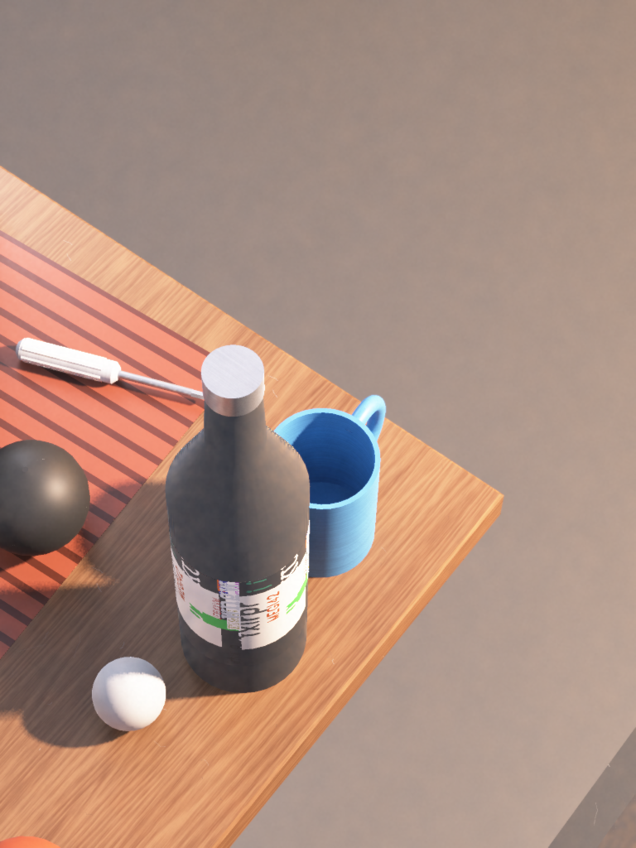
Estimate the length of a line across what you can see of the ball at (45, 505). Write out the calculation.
Physical size ~ 6.7 cm
Endpoints: (45, 441), (45, 553)
Size in the image = 553 - 441 = 112 px
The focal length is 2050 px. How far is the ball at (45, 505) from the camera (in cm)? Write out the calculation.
Depth = focal length * physical size / size in the image = 2050 * 6.7 / 112 = 122.6 cm
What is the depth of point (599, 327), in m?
2.47
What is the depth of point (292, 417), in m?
1.21
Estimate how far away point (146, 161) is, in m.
2.59
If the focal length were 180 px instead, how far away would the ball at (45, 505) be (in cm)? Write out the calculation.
Depth = focal length * physical size / size in the image = 180 * 6.7 / 112 = 10.8 cm
